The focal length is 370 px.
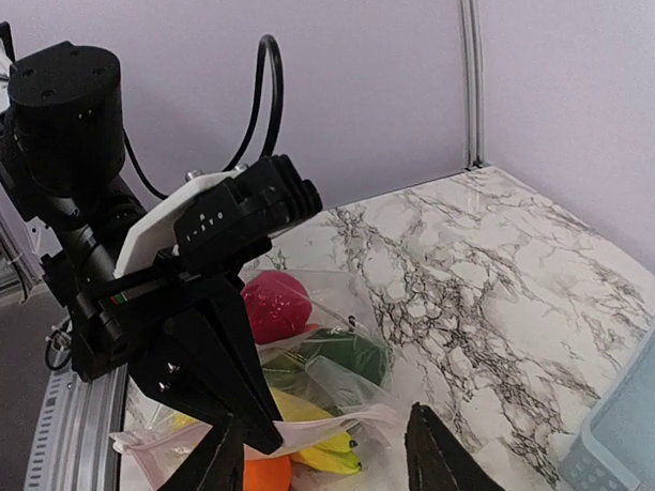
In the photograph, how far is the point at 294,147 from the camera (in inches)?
26.29

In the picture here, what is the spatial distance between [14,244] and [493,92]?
103.2 centimetres

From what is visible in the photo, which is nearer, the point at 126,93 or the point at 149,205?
the point at 126,93

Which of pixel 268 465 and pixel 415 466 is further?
pixel 268 465

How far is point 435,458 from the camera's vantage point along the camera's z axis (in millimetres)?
67

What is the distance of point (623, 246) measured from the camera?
17.31 inches

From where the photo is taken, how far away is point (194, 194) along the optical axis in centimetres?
11.9

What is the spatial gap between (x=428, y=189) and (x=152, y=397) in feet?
1.973

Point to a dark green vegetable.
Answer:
(348, 353)

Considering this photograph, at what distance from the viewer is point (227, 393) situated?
151 millimetres

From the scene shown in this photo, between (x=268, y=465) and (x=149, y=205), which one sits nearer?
(x=268, y=465)

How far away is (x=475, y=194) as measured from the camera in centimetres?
62.7

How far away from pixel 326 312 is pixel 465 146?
547mm

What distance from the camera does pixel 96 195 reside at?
0.164 meters

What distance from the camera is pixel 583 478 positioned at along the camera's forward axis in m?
0.198

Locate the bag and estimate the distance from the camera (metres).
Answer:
[326,460], 0.246 metres

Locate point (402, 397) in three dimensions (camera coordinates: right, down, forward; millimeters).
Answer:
(74, 147, 333)

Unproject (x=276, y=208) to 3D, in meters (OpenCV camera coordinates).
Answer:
(-0.015, -0.011, 0.110)

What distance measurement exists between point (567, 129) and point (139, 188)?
2.467ft
